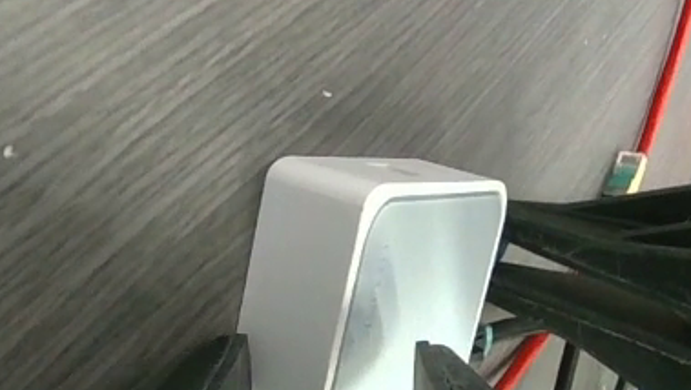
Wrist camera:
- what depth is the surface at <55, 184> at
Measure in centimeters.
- 10.8 centimeters
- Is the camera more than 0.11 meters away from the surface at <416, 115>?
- yes
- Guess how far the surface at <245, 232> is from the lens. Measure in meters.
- 0.148 meters
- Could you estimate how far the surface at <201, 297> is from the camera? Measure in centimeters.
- 14.2 centimeters
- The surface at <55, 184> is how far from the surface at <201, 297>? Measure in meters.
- 0.042 meters
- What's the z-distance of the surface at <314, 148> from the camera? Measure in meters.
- 0.158 meters
